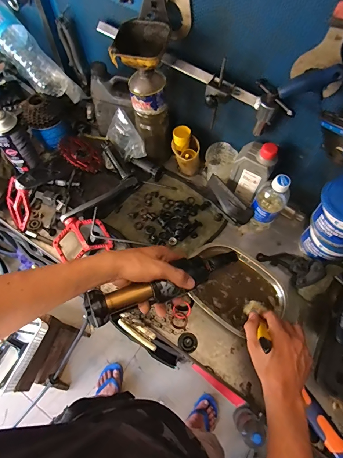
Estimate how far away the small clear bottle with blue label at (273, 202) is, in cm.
64.2
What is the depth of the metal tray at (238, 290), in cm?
62.5
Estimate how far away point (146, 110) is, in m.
0.633
